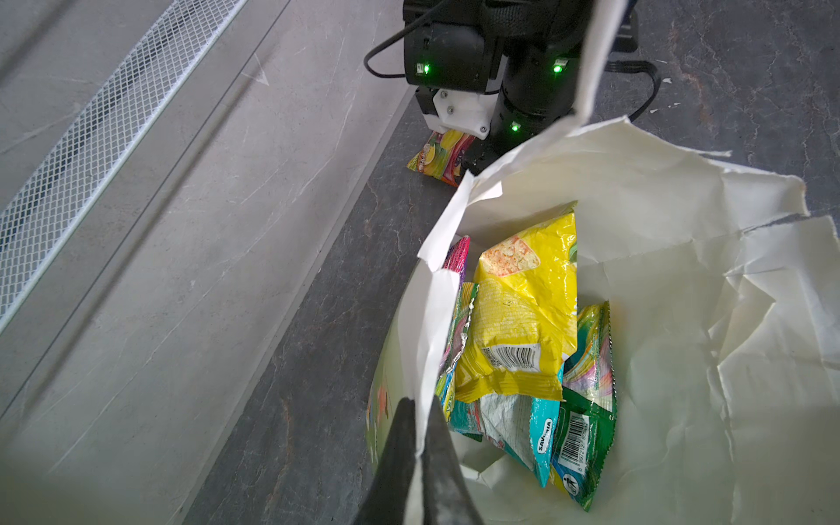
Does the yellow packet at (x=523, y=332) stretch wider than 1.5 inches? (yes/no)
Yes
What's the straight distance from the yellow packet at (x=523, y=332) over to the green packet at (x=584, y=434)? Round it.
I'd say 5 inches.
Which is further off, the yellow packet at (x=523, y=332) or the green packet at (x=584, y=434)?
The green packet lies farther out.
